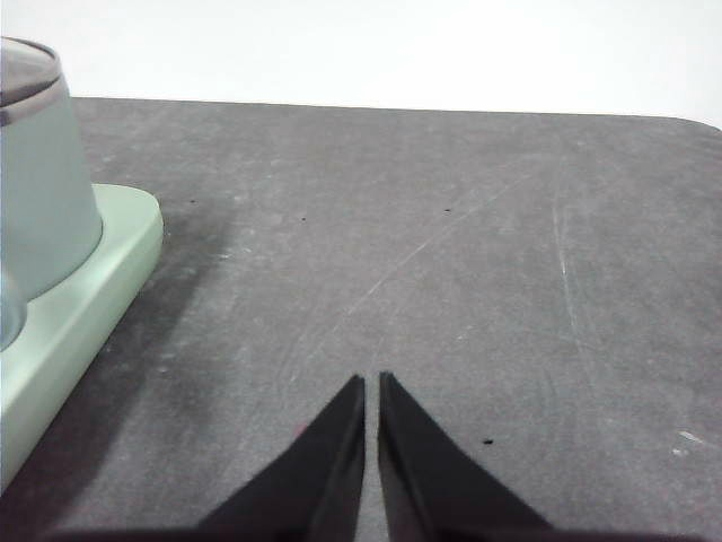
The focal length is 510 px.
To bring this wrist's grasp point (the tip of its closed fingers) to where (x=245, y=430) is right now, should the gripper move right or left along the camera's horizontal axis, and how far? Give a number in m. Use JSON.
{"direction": "left", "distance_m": 0.062}

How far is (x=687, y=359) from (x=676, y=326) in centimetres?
3.1

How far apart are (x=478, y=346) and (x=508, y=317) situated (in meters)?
0.04

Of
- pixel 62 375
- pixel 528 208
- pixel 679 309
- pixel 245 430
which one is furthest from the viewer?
pixel 528 208

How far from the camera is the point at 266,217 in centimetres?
42.6

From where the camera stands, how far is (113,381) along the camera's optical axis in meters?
0.27

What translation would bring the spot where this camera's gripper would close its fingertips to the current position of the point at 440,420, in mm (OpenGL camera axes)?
(35, -47, -136)

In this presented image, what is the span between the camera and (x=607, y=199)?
1.560ft

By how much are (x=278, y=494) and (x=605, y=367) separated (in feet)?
0.87

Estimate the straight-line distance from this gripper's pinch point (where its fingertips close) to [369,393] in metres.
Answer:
0.15

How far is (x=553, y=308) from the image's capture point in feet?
1.11

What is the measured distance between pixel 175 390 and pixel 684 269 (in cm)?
36.1

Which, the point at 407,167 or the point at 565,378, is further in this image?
the point at 407,167

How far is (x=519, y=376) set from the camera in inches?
11.24

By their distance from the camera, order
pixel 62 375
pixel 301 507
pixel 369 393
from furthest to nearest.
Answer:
pixel 369 393
pixel 62 375
pixel 301 507

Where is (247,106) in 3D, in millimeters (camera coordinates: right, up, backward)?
(-160, 213, -668)

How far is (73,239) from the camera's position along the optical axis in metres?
0.26

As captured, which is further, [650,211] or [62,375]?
[650,211]

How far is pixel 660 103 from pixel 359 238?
49.9 cm

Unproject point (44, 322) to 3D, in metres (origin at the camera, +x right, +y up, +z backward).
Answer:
(-0.144, -0.023, -0.226)

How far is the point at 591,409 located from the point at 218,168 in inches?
15.57

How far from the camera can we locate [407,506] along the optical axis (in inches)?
3.31

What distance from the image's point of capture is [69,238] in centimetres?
25.3

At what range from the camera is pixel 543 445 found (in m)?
0.25

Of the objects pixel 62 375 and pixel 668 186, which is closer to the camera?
pixel 62 375

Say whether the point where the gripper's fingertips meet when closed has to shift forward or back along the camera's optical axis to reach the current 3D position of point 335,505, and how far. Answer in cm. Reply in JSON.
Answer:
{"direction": "back", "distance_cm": 4.3}

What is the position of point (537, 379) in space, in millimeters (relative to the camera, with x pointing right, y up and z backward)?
(93, -62, -284)
